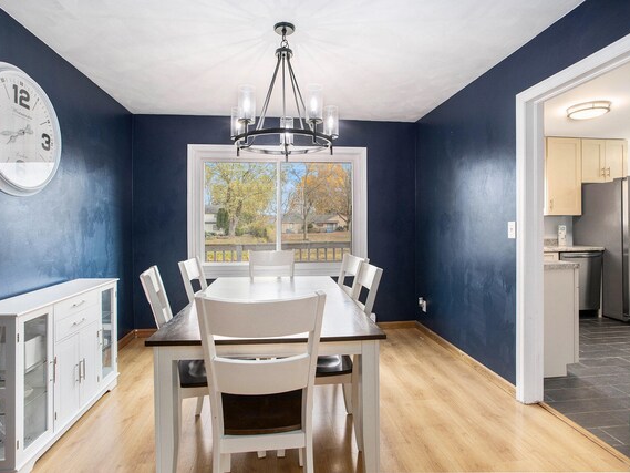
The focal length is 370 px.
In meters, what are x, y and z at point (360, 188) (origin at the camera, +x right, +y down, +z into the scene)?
(0.52, -0.55, 4.31)

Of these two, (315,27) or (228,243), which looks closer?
(315,27)

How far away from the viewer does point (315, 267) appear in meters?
4.29

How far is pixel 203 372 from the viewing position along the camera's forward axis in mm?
1741

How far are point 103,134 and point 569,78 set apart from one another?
3526 millimetres

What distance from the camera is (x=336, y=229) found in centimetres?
434

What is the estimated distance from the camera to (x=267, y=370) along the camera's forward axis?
4.18 ft

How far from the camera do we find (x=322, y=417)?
7.50ft

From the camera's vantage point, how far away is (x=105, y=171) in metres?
3.33

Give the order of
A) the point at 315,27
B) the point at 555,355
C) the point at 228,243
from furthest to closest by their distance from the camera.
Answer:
the point at 228,243 → the point at 555,355 → the point at 315,27

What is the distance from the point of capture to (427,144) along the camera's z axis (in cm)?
407

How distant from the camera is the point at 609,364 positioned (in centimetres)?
316

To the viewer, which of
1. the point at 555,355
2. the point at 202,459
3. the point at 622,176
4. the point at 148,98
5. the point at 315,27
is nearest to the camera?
the point at 202,459

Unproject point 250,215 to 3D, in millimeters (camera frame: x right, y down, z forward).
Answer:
(-731, -239, 4211)

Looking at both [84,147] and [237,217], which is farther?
[237,217]

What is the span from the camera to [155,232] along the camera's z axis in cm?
400

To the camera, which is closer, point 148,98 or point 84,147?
point 84,147

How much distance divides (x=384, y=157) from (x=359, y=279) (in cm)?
234

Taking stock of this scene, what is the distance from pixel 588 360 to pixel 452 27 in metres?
2.98

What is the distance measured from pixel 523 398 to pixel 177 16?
323 centimetres

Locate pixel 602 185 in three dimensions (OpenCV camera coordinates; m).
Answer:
(3.61, -0.64, 4.73)

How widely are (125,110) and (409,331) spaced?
3.86m

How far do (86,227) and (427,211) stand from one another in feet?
10.7
